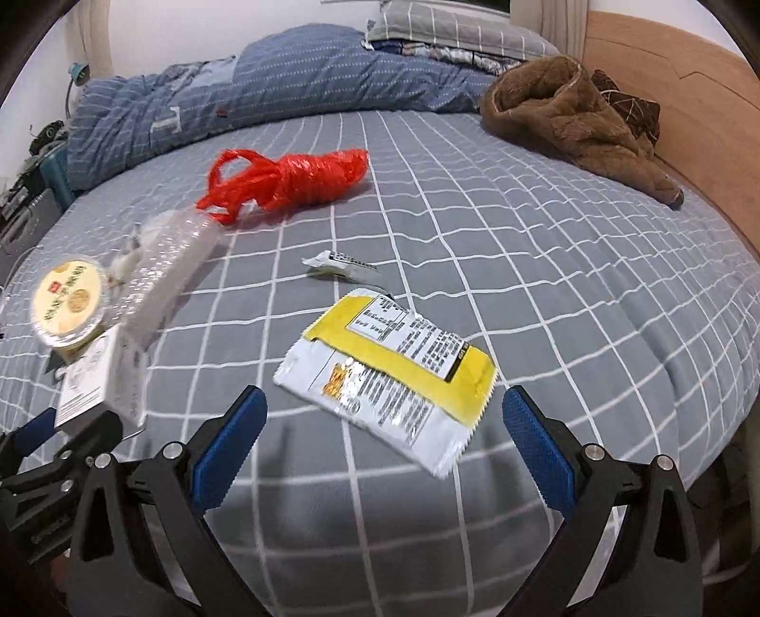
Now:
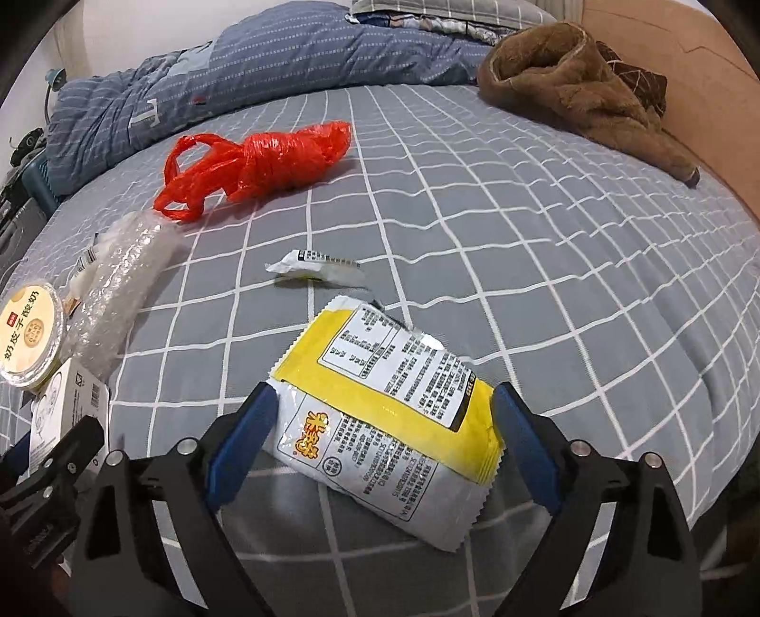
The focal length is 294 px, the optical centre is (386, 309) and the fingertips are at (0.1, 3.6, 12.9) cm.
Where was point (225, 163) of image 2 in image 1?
[264, 177]
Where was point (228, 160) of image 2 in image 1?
[266, 175]
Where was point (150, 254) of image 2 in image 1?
[196, 246]
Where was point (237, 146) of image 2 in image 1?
[274, 164]
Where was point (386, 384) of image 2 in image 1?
[397, 346]
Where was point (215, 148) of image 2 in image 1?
[254, 163]
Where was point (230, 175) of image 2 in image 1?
[266, 188]
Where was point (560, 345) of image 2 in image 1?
[531, 331]
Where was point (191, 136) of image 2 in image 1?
[234, 150]
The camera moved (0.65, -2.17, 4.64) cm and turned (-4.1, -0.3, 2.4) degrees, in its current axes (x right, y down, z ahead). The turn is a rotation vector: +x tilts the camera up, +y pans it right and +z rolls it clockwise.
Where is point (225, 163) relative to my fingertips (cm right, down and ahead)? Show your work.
Match in image 1: (264, 177)
Lens distortion: too large to triangulate
Estimated depth ≈ 18.5 cm
Right of the camera ≈ -12.7 cm
Down from the camera ≈ -11.5 cm
Offset = (right, down, depth) − fingertips = (-12.7, -11.5, 18.5) − (0.1, 3.6, 12.9) = (-12.8, -15.1, 5.6) cm
Would the fingertips close on that exact spot? no
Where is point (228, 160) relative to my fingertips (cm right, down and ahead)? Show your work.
Match in image 1: (266, 175)
Lens distortion: too large to triangulate
Estimated depth ≈ 18.7 cm
Right of the camera ≈ -12.7 cm
Down from the camera ≈ -11.9 cm
Offset = (right, down, depth) − fingertips = (-12.7, -11.9, 18.7) − (0.1, 3.6, 12.9) = (-12.8, -15.5, 5.8) cm
Would the fingertips close on that exact spot? no
